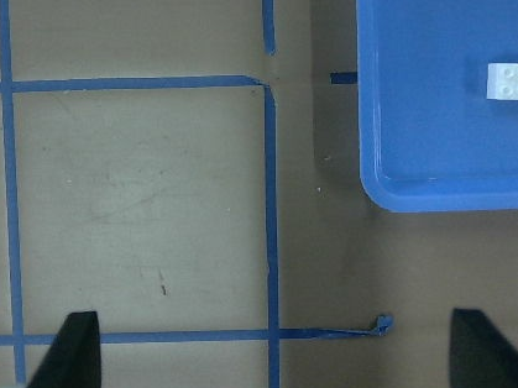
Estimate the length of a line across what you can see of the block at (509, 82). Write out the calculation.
True span ≈ 3.2 cm
Opposite edges: (509, 63), (509, 99)
Span in the image = 99 − 63 = 36 px
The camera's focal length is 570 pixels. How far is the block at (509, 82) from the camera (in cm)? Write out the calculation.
Depth = focal length × true span ÷ span in the image = 570 × 3.2 ÷ 36 = 50.7 cm
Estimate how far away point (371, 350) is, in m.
0.542
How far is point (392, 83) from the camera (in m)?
0.526
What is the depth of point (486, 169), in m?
0.531
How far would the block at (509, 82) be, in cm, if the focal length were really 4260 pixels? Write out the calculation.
Depth = focal length × true span ÷ span in the image = 4260 × 3.2 ÷ 36 = 378.7 cm
